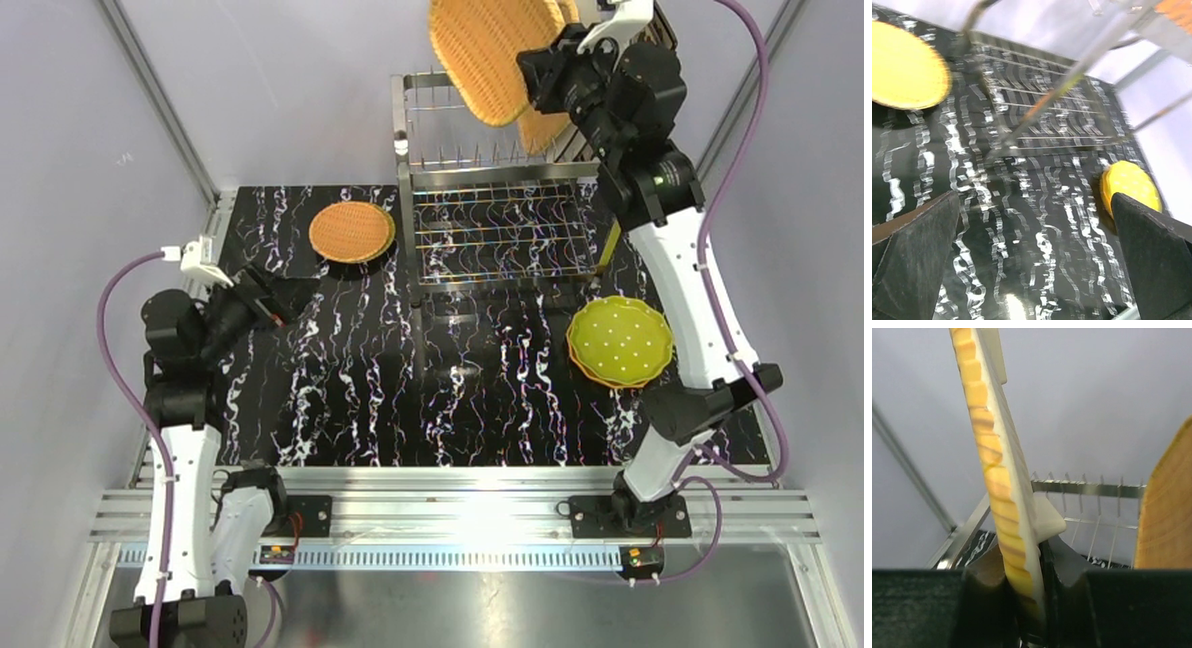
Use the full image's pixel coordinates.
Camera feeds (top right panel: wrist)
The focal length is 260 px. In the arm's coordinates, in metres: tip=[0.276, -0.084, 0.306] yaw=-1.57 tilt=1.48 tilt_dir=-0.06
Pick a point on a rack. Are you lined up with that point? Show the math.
Rack: at (1045, 99)
Where the gripper would land if lowered vertically: (909, 276)
Offset right in the picture: about 0.074 m
Offset up in the picture: about 0.207 m
Picture right, in the arm's axes = (cos(yaw), sin(yaw)) = (cos(-1.57), sin(-1.57)) = (0.001, -1.000)
Picture up, in the arm's axes = (-sin(yaw), cos(yaw)) = (1.000, 0.001)
Move = offset right * picture right + offset up * picture up = 0.074 * (0.001, -1.000) + 0.207 * (1.000, 0.001) = (0.207, -0.074) m
New position = tip + move = (0.276, -0.084) + (0.207, -0.074) = (0.483, -0.158) m
Length of the move = sqrt(0.207^2 + (-0.074)^2) = 0.220 m
Lined up (within 0.02 m)? 0.220 >= 0.02, so no
